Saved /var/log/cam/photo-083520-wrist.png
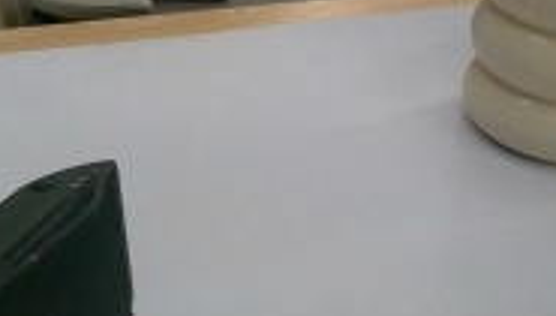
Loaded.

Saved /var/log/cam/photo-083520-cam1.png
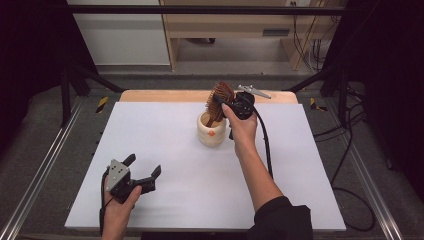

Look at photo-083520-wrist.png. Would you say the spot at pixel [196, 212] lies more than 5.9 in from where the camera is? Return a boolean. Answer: true
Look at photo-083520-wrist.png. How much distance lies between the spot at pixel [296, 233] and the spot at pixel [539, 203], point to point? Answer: 4 in
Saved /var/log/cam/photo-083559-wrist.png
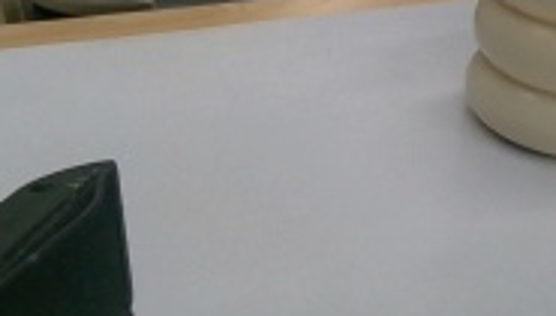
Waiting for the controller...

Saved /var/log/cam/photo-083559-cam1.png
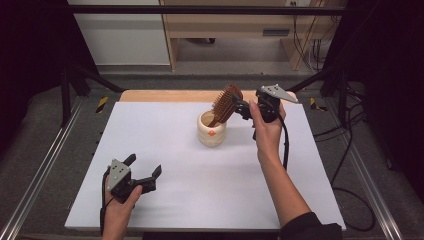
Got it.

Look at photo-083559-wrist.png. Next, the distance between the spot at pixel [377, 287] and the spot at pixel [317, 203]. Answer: 2 in
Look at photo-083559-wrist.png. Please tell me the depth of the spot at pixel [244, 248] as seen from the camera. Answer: 10 in
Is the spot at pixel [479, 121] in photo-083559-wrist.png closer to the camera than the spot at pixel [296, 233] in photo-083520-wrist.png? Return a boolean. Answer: false
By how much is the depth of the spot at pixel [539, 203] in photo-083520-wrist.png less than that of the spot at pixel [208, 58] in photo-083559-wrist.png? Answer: 5 in
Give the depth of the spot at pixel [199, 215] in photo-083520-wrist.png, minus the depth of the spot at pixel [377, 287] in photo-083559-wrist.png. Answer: 2 in
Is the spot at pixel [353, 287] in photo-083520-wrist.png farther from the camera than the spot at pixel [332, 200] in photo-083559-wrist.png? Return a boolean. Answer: false
